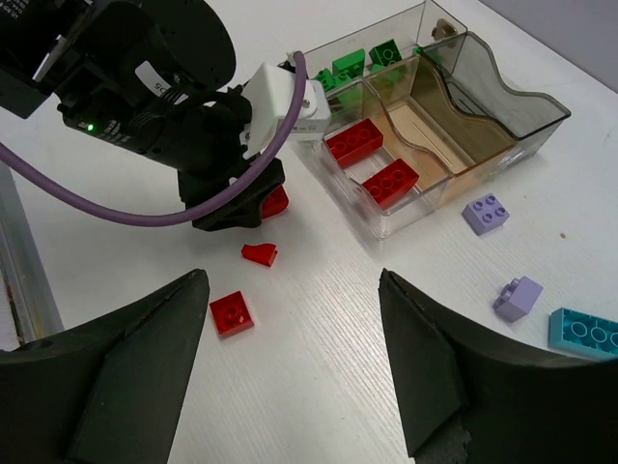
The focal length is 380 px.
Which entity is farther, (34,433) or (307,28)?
(307,28)

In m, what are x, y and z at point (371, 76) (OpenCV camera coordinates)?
(0.070, -0.182, 0.427)

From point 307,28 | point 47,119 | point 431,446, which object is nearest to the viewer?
point 431,446

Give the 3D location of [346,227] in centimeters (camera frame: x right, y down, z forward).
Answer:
(4.0, -1.1, 41.1)

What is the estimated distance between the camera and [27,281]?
399 millimetres

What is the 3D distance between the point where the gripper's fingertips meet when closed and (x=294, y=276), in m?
0.240

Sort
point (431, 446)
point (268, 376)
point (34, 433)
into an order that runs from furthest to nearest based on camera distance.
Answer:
point (268, 376)
point (431, 446)
point (34, 433)

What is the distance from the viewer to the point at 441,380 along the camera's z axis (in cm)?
8.1

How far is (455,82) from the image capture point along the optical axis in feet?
1.629

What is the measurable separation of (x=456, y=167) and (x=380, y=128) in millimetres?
100

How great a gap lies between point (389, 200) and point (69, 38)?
0.291 m

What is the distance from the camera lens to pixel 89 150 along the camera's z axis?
477 millimetres

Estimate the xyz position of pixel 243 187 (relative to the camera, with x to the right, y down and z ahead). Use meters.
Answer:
(-0.046, -0.035, 0.265)

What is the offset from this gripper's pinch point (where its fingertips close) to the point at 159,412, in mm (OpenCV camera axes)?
(-35, 31, -47)

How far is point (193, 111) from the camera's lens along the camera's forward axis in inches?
10.86

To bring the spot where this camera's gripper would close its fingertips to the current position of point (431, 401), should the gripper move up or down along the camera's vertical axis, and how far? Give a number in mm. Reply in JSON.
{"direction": "down", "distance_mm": 22}

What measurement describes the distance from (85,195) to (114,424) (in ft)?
1.439

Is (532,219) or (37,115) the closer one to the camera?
(532,219)

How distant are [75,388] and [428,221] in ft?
1.270

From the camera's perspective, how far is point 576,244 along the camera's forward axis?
0.391m

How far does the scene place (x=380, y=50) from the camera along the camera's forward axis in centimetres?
50.1

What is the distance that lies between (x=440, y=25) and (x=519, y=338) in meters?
0.399

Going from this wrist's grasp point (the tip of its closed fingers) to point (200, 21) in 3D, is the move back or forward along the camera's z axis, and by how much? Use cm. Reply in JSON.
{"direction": "forward", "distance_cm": 6.4}

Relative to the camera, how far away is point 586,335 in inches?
13.12

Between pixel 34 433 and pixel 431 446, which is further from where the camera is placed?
pixel 431 446

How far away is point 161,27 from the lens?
7.75 inches

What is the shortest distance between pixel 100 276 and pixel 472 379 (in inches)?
16.31
